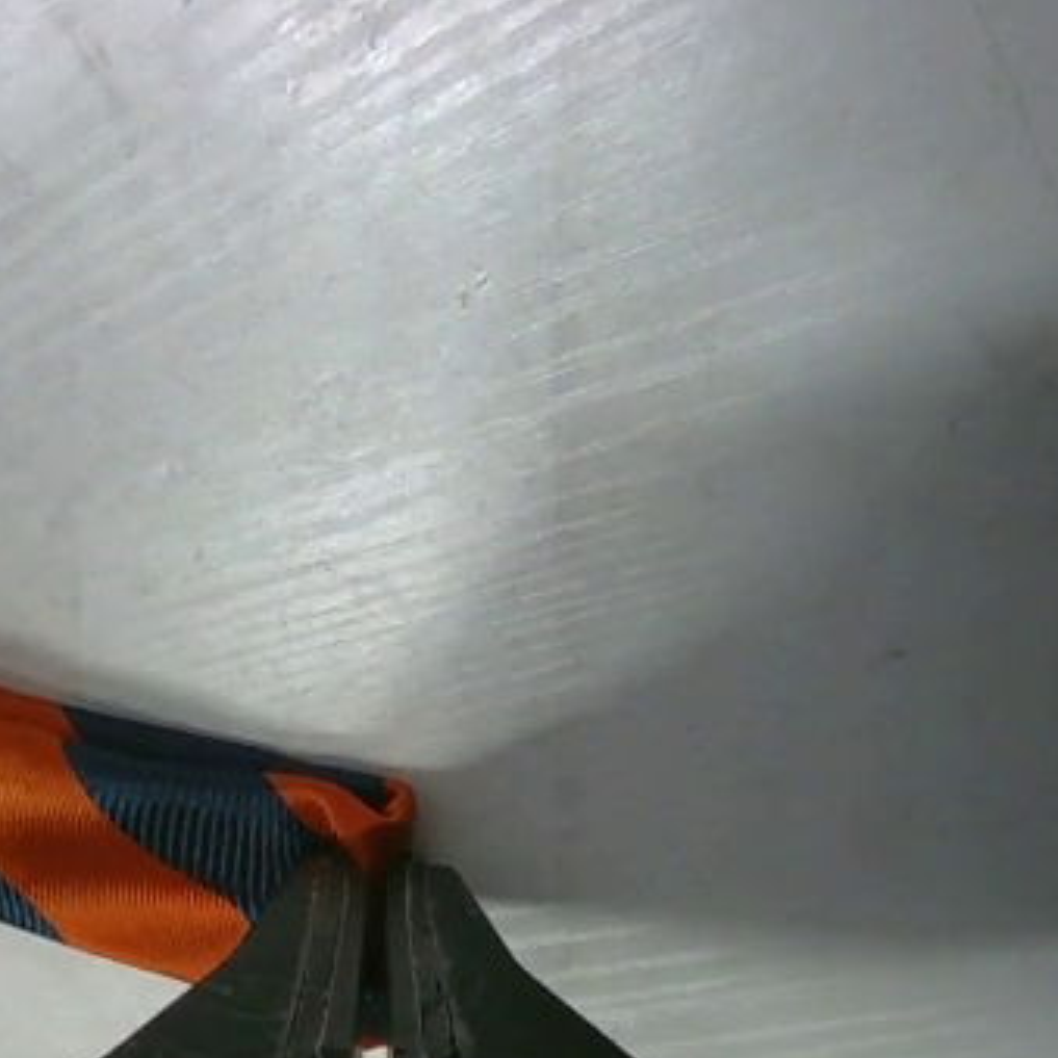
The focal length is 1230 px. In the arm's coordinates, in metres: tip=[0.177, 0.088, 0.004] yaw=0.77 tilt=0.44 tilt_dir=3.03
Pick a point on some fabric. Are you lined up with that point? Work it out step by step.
Fabric: at (132, 844)
Going straight down, the gripper lands at: (356, 871)
Offset right in the image ~ -0.028 m
Offset up in the image ~ 0.000 m
Image right, in the arm's axes = (cos(yaw), sin(yaw)) = (cos(0.77), sin(0.77)) = (0.718, 0.696)
Image up, in the arm's axes = (-sin(yaw), cos(yaw)) = (-0.696, 0.718)
Move = offset right * image right + offset up * image up = -0.028 * (0.718, 0.696) + 0.000 * (-0.696, 0.718) = (-0.020, -0.019) m
New position = tip + move = (0.177, 0.088) + (-0.020, -0.019) = (0.157, 0.069) m
Distance to move = sqrt((-0.020)**2 + (-0.019)**2) = 0.028 m
Lined up (within 0.02 m)? 0.028 >= 0.02, so no
